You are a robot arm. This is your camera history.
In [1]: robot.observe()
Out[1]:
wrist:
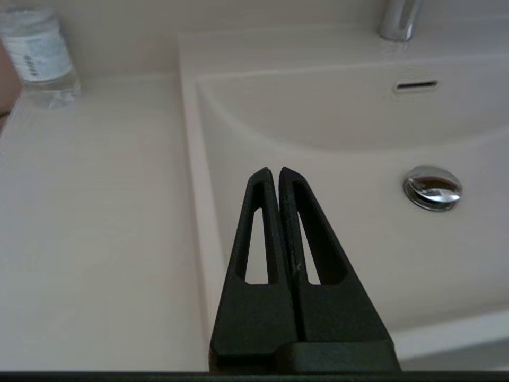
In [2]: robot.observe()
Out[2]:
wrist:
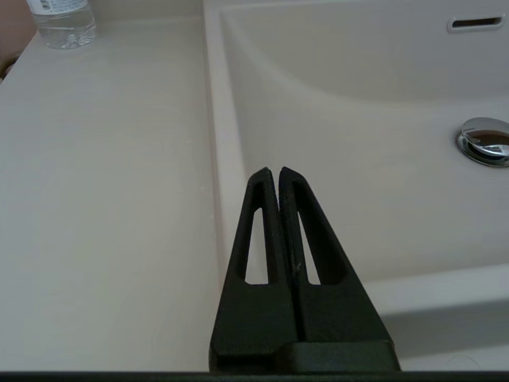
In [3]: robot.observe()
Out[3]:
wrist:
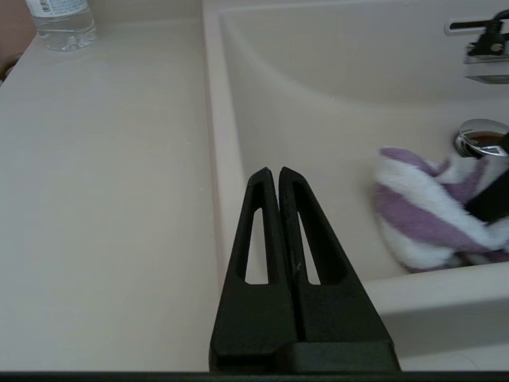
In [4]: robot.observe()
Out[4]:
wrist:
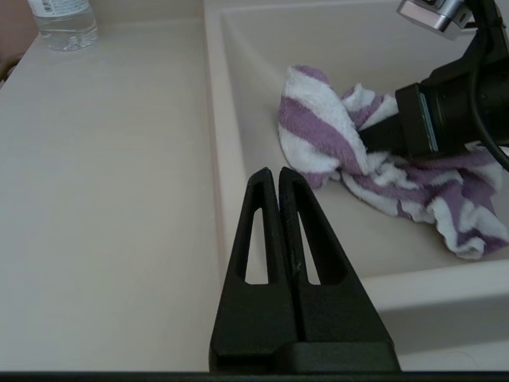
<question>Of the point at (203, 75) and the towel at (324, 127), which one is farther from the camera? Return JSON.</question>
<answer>{"answer": "point at (203, 75)"}</answer>
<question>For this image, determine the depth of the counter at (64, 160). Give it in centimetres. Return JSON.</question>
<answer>{"answer_cm": 29.0}</answer>
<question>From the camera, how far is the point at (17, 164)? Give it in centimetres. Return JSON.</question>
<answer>{"answer_cm": 28.7}</answer>
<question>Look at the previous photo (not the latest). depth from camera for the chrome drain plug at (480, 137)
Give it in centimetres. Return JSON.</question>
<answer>{"answer_cm": 38.2}</answer>
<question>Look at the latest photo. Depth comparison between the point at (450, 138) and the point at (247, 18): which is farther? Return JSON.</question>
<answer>{"answer": "point at (247, 18)"}</answer>
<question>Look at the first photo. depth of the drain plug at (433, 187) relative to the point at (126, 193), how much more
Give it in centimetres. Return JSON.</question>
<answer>{"answer_cm": 7.8}</answer>
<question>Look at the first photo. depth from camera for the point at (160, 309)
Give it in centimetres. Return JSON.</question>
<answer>{"answer_cm": 27.2}</answer>
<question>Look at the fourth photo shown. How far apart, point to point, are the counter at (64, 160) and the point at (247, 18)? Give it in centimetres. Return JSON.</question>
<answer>{"answer_cm": 23.7}</answer>
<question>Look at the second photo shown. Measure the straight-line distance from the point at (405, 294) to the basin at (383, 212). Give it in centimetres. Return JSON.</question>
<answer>{"answer_cm": 17.6}</answer>
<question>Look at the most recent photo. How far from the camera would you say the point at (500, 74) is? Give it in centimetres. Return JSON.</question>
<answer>{"answer_cm": 21.3}</answer>
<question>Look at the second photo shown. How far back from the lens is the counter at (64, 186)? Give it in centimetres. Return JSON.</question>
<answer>{"answer_cm": 26.6}</answer>
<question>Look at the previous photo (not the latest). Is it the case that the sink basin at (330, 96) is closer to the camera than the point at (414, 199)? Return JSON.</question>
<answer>{"answer": false}</answer>
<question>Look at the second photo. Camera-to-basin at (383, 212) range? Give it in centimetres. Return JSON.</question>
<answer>{"answer_cm": 31.2}</answer>
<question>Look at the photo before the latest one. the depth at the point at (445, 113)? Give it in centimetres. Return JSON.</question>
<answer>{"answer_cm": 42.0}</answer>
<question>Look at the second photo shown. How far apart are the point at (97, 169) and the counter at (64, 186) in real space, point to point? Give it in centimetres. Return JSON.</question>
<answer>{"answer_cm": 2.8}</answer>
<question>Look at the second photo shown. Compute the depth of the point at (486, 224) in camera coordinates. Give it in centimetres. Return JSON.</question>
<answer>{"answer_cm": 30.5}</answer>
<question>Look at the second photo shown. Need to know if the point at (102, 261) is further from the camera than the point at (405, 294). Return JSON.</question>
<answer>{"answer": true}</answer>
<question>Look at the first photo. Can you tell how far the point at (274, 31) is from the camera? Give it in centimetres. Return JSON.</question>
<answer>{"answer_cm": 49.9}</answer>
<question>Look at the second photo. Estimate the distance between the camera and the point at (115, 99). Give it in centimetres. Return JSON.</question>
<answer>{"answer_cm": 34.7}</answer>
